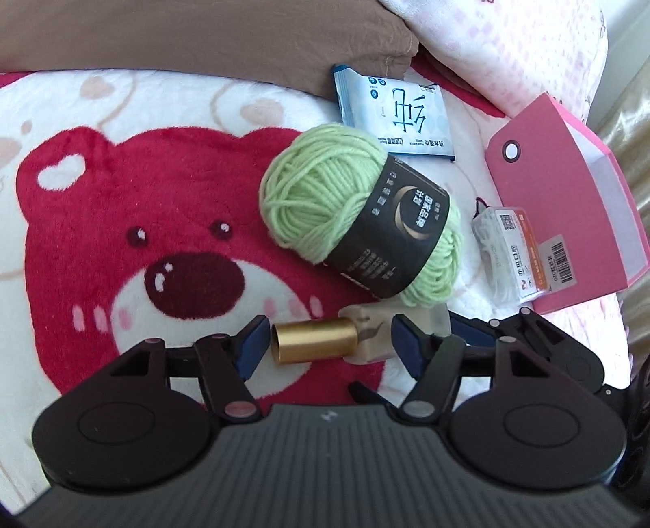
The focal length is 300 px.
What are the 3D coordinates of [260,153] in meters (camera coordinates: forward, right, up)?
(0.196, -0.046, 0.066)

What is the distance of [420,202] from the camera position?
0.148 meters

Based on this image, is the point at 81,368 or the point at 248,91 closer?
the point at 81,368

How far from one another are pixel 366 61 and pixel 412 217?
0.532 ft

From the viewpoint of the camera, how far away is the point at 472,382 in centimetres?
19.1

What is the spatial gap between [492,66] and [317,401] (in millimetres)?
375

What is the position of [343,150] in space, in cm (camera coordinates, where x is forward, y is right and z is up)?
(14.2, 0.8, 4.9)

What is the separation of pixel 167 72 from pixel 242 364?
22.2 centimetres

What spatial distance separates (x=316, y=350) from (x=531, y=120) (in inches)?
11.61

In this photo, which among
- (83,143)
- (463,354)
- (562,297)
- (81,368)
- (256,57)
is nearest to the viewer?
(463,354)

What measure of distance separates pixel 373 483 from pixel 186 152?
198 millimetres

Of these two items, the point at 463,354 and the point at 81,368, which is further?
the point at 81,368

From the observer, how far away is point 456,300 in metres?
0.220

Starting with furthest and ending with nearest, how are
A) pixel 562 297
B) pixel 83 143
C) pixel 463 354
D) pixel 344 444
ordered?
pixel 562 297
pixel 83 143
pixel 463 354
pixel 344 444

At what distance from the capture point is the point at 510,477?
36 millimetres

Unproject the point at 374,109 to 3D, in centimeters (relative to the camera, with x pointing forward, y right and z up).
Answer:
(21.8, 3.7, 11.1)

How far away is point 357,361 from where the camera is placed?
160mm

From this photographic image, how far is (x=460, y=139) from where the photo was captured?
293 millimetres

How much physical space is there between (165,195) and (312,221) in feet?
0.306

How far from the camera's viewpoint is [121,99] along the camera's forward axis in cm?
16.5

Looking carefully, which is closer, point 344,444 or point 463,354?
point 344,444

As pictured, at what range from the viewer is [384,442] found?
5.0 centimetres

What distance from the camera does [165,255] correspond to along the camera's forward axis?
15.1cm
